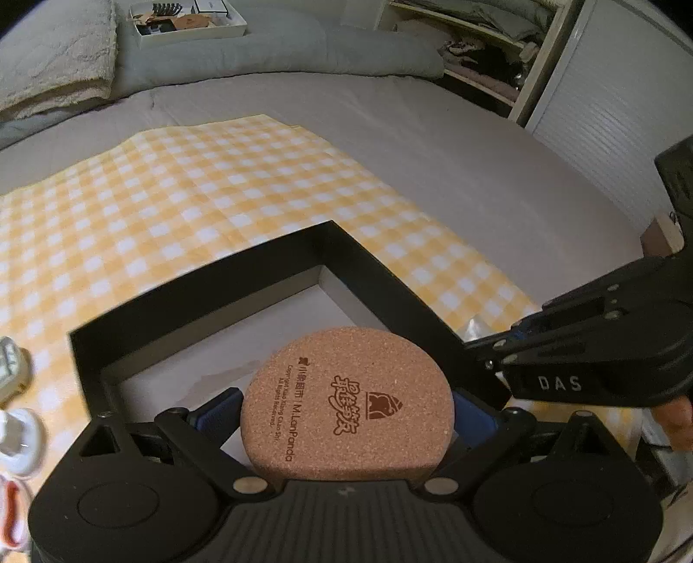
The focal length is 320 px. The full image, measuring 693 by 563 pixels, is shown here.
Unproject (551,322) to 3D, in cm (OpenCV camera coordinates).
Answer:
(12.5, 0.6, 17.1)

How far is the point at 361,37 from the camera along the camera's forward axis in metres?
0.92

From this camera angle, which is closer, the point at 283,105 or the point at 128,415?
the point at 128,415

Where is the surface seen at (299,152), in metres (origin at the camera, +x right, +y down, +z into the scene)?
(-0.078, -0.262, 0.477)

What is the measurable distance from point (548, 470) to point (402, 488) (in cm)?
3.5

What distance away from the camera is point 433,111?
2.856 feet

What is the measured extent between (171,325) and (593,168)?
145.2 cm

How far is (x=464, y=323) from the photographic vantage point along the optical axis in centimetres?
31.7

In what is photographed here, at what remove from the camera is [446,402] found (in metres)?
0.11

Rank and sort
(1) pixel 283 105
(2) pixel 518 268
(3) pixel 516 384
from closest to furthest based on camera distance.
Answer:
1. (3) pixel 516 384
2. (2) pixel 518 268
3. (1) pixel 283 105

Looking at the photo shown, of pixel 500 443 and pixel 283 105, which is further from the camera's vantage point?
pixel 283 105

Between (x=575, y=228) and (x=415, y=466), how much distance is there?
0.78 m

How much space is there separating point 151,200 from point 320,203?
0.22 meters

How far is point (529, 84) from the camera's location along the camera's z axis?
91.8 centimetres

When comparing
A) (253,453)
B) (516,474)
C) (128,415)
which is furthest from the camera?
(128,415)

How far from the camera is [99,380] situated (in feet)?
0.54

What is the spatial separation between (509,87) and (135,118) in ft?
4.56

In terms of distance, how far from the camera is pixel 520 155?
81.5cm

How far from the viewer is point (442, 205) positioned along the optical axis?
47.5cm

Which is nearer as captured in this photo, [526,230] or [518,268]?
[518,268]

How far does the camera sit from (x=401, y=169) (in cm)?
52.6

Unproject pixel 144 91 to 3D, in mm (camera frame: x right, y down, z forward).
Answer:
(-559, -612, 596)

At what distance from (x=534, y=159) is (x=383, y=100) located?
0.52 meters
